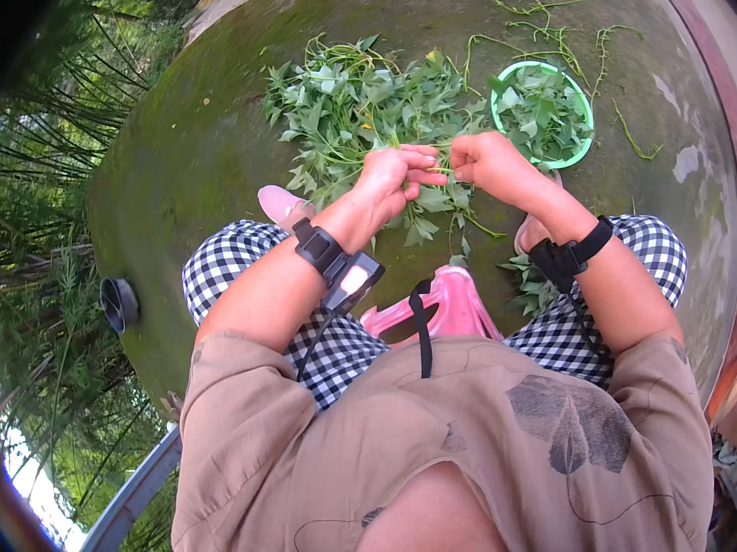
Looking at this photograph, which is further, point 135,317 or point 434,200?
point 135,317

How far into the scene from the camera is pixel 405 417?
0.664ft

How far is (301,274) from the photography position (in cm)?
28.2

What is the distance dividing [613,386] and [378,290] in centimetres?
66.0

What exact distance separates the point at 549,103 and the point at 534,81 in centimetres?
8.7

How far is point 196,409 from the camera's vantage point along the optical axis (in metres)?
0.189

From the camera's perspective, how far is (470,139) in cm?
28.0

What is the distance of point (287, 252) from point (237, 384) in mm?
139

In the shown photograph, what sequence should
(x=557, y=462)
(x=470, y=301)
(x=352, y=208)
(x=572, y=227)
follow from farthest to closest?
(x=470, y=301), (x=352, y=208), (x=572, y=227), (x=557, y=462)

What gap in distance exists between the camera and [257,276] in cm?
27.2

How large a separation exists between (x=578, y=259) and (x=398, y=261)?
1.818 feet

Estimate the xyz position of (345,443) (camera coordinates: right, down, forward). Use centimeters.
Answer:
(-2.1, 12.9, 19.2)

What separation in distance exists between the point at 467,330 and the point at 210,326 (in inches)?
17.18

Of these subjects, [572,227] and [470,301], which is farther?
[470,301]

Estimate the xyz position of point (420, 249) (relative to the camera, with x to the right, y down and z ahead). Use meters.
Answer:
(0.137, -0.070, 0.751)

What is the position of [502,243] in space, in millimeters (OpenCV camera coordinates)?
(362, -90, 711)

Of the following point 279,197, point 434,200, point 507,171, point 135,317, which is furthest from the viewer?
point 135,317

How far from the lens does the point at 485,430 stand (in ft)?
0.605

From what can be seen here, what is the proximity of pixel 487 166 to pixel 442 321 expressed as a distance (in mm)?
347

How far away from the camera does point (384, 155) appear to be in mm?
322

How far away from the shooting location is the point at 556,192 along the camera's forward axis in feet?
0.772

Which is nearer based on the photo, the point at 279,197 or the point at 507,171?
the point at 507,171

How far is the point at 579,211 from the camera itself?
0.226 metres
